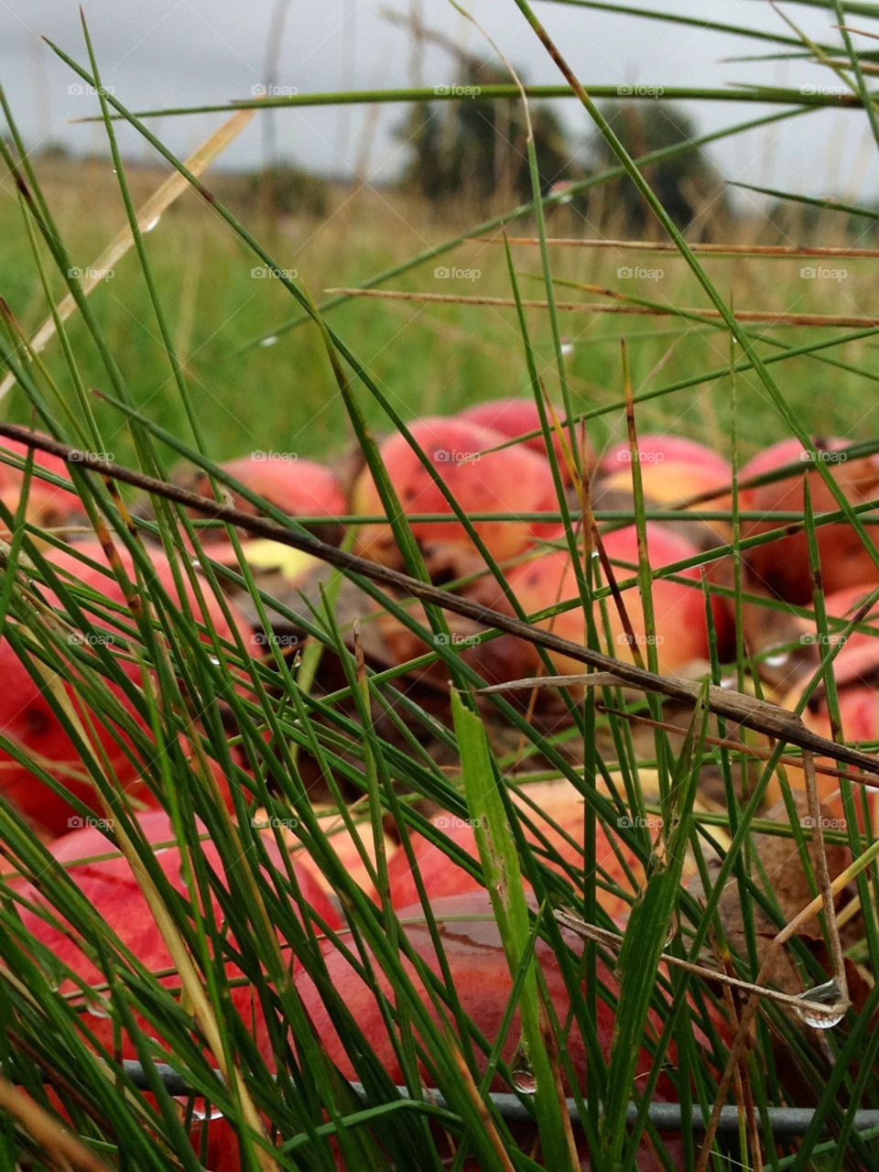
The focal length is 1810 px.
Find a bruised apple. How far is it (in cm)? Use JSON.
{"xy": [545, 835], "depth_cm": 45.7}
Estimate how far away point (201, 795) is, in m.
0.38
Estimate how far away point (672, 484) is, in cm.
66.0
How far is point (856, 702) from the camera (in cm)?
53.1
